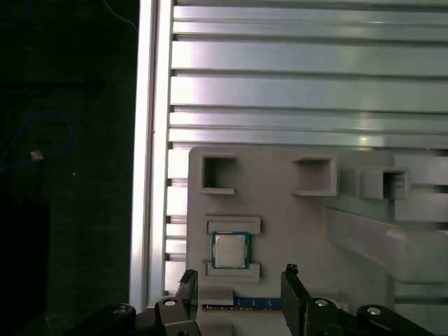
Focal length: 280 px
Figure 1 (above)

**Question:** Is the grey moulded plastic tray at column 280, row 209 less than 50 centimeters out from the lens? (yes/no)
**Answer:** yes

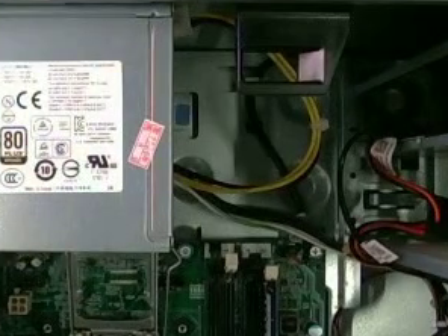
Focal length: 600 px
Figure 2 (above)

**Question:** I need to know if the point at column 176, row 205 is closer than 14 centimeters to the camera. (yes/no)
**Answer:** no

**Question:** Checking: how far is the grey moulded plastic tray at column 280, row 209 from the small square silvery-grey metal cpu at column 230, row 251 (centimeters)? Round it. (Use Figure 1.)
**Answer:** 7 centimeters

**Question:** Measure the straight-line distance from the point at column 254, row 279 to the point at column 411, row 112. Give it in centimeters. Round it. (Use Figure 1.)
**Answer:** 25 centimeters

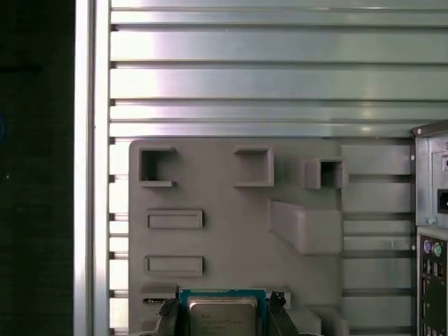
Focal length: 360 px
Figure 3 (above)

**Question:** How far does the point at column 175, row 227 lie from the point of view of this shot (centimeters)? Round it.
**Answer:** 35 centimeters

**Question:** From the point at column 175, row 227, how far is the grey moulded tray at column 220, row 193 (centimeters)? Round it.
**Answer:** 6 centimeters

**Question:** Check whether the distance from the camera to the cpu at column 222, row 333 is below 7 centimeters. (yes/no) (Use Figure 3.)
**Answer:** no

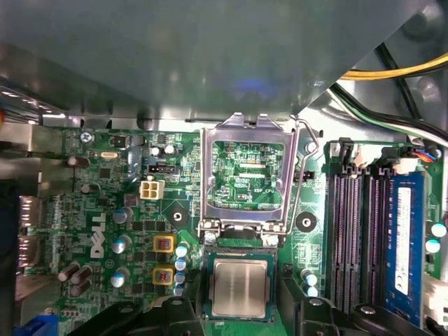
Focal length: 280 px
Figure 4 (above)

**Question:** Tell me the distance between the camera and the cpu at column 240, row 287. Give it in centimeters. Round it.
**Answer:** 15 centimeters

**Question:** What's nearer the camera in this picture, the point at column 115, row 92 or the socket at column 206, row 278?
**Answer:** the point at column 115, row 92

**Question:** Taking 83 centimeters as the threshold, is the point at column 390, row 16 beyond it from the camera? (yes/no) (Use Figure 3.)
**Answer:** no

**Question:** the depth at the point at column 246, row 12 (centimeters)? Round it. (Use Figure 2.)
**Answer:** 20 centimeters

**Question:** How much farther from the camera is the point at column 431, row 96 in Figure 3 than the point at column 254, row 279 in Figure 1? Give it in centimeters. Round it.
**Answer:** 11 centimeters

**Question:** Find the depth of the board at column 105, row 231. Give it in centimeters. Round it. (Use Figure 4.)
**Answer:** 16 centimeters

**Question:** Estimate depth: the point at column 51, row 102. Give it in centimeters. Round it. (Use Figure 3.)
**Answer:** 120 centimeters

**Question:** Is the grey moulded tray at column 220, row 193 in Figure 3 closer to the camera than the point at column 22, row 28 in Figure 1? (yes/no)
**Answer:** yes

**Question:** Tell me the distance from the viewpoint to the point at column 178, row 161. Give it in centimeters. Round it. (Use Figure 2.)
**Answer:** 35 centimeters

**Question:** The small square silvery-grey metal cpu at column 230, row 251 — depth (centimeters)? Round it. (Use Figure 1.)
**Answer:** 28 centimeters

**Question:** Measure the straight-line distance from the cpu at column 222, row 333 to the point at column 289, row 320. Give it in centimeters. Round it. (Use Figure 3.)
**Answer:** 3 centimeters

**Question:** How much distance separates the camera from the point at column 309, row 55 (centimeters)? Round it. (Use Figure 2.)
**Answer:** 21 centimeters

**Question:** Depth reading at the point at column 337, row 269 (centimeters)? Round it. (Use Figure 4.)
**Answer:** 16 centimeters

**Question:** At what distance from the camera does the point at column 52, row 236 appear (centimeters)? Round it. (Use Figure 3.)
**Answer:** 118 centimeters

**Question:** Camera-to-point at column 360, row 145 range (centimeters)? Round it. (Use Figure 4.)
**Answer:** 15 centimeters

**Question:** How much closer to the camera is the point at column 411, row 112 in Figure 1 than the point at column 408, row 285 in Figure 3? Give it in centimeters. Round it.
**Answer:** 8 centimeters

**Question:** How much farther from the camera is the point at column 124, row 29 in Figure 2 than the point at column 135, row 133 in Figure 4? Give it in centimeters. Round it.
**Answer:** 3 centimeters

